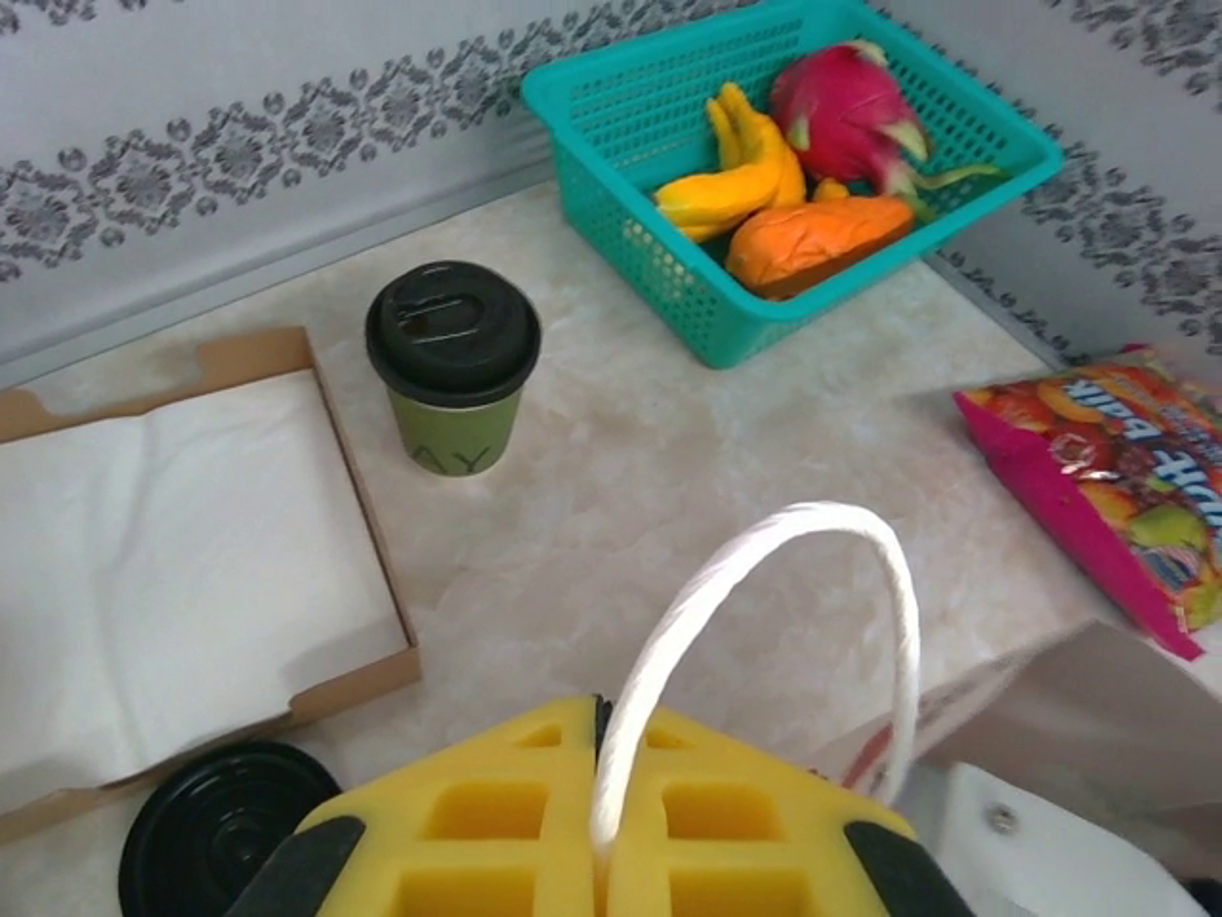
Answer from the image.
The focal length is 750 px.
Looking at the coffee cup near (453, 363), how wide is it? A rough figure will do. Tell me briefly.

8 cm wide.

camera to the counter near (764, 438) distance pls
A rough figure will do. Tell me briefly.

About 52 cm.

distance from camera to the coffee cup near (453, 363)? A rough figure will do. Answer in a sentence.

I'd say 36 cm.

